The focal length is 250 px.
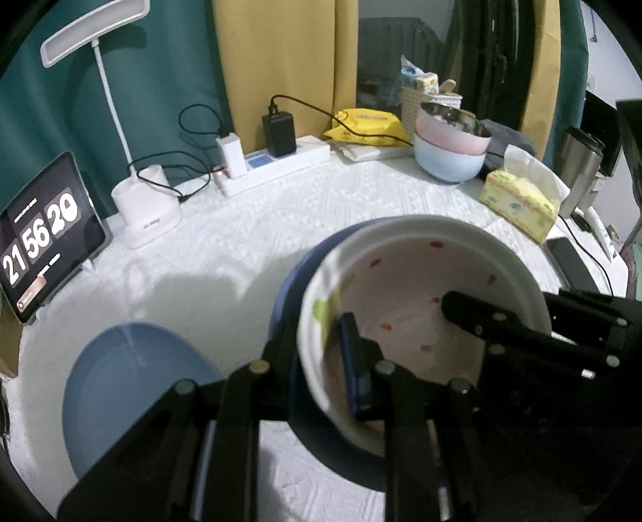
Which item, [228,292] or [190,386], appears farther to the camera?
[228,292]

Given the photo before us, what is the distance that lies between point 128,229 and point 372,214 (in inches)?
13.89

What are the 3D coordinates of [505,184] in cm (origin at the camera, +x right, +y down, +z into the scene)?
(24.8, -10.1, 24.8)

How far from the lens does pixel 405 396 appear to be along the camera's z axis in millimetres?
61

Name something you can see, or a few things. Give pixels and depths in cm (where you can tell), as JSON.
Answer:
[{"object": "light blue plate", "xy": [128, 385], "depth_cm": 14.7}, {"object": "power strip", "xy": [277, 165], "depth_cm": 34.9}, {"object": "tablet clock", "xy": [36, 241]}, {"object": "white bowl", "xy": [421, 288], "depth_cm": 13.9}, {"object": "white lamp", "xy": [144, 209], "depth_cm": 28.8}]

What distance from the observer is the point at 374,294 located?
0.452 ft

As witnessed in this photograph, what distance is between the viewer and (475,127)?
0.28 metres

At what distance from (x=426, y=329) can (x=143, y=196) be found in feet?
1.22

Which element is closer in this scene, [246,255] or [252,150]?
[246,255]

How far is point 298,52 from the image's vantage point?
0.27 m

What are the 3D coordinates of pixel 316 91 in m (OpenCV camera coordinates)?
(-0.005, -0.281, 0.344)

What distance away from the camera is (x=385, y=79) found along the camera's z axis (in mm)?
660

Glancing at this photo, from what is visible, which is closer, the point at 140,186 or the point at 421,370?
the point at 421,370

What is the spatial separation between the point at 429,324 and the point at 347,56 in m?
0.41

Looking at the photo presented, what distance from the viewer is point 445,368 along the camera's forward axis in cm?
11.9

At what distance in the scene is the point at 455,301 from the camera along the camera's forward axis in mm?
119

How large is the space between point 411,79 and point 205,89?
362 millimetres

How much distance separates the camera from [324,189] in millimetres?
332
